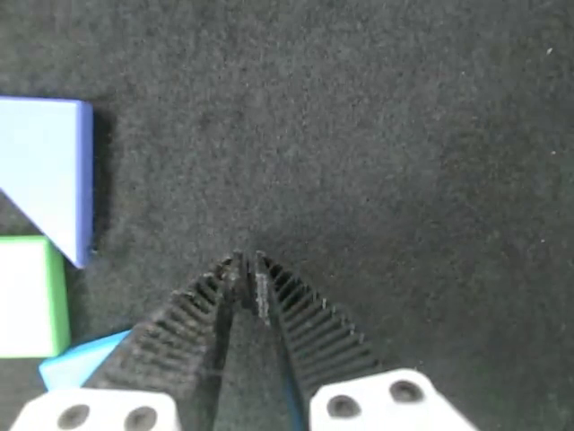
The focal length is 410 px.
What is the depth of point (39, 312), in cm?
11.9
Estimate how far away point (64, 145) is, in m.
0.117
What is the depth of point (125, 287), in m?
0.128
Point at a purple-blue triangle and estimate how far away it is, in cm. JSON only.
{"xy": [50, 170], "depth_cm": 11.7}
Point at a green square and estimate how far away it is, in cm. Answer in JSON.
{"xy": [31, 297], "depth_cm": 11.8}
